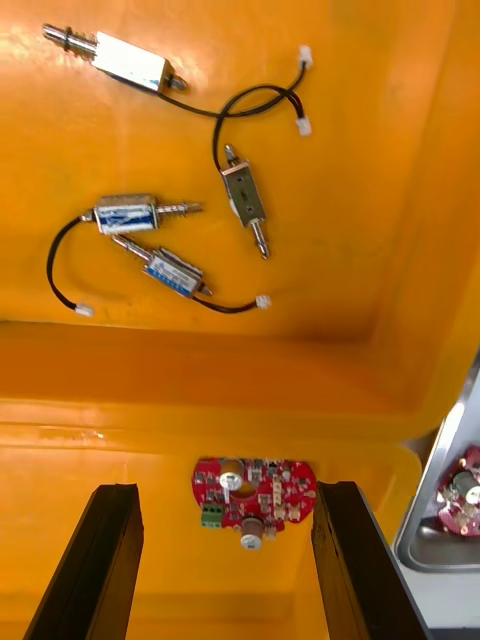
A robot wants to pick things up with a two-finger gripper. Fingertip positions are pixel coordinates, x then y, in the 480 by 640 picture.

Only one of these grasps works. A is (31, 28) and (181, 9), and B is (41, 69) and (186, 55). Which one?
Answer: B

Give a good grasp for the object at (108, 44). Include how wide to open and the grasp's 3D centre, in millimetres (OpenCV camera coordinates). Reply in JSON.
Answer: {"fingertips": [[109, 104], [129, 15]], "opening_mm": 37, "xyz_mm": [-50, -112, 176]}

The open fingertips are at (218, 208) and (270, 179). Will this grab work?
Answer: Yes

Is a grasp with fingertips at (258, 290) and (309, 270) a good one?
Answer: No

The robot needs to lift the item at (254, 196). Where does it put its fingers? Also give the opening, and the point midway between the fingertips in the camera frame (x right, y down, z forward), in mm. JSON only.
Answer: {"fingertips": [[216, 225], [282, 200]], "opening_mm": 37, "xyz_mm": [10, -51, 207]}

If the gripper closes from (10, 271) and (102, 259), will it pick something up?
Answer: Yes

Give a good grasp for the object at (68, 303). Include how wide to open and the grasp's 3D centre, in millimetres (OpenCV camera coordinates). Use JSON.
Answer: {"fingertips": [[30, 268], [82, 263]], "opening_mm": 29, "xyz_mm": [-94, -24, 212]}

